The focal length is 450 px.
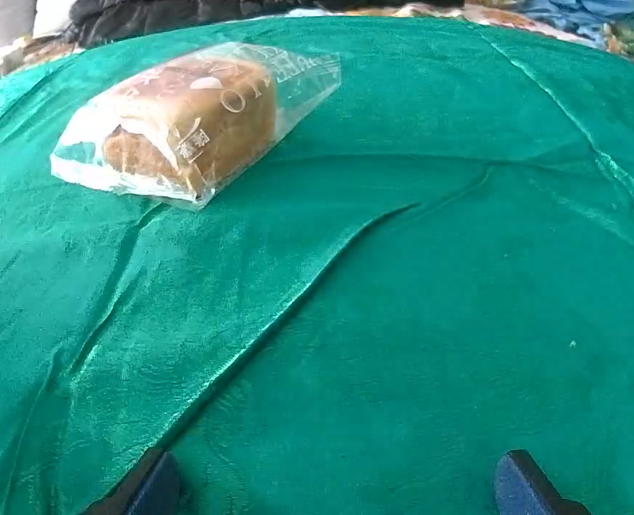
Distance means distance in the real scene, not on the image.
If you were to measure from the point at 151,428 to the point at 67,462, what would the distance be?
0.030 metres

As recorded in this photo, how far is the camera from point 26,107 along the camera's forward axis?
352mm

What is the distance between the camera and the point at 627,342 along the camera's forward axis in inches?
5.24

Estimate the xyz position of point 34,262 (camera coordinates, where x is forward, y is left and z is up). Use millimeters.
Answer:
(179, 130, 3)

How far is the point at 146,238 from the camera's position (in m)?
0.182

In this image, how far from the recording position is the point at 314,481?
0.107 m

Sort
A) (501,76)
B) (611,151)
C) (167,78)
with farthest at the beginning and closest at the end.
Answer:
(501,76)
(611,151)
(167,78)

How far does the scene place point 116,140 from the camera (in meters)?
0.183

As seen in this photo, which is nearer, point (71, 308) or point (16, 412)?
point (16, 412)

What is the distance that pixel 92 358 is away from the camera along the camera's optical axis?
0.139 m

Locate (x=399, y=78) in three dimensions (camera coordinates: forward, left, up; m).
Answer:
(0.305, -0.057, 0.132)

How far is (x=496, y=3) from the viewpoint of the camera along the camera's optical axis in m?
0.910

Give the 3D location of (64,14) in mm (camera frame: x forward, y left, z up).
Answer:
(977, 690, 710)

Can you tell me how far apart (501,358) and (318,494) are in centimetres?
7.1

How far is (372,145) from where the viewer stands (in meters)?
0.228

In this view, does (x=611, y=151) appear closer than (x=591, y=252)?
No

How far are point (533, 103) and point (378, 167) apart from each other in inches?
6.18

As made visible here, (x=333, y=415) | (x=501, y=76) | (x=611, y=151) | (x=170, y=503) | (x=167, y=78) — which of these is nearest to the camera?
(x=170, y=503)

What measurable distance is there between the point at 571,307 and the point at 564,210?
0.064m

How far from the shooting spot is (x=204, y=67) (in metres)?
0.196

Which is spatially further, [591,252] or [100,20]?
[100,20]

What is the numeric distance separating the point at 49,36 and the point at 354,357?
1.332m
